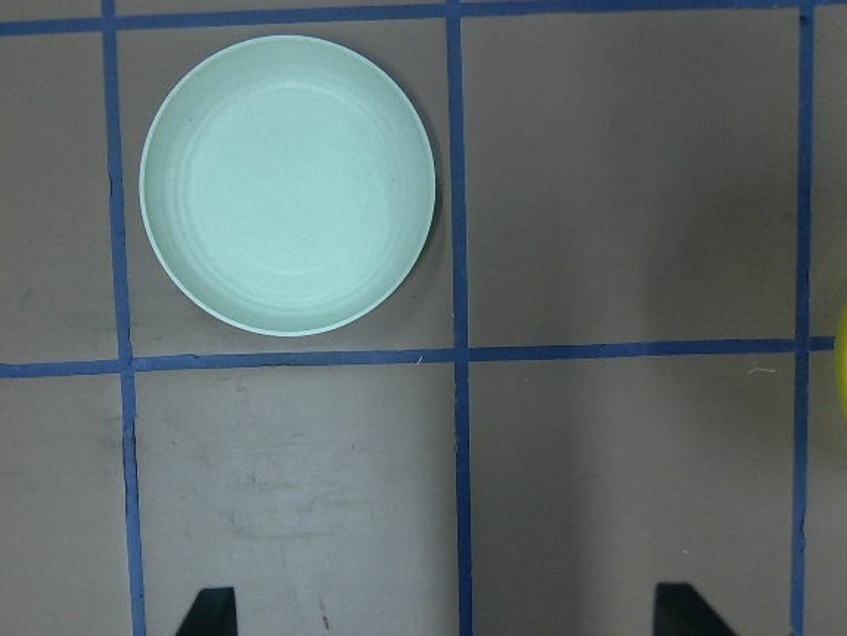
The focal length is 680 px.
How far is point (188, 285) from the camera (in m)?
0.468
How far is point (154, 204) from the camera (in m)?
0.467
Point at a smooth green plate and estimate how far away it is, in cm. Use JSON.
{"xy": [289, 176], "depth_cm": 48.1}
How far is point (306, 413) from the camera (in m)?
0.496
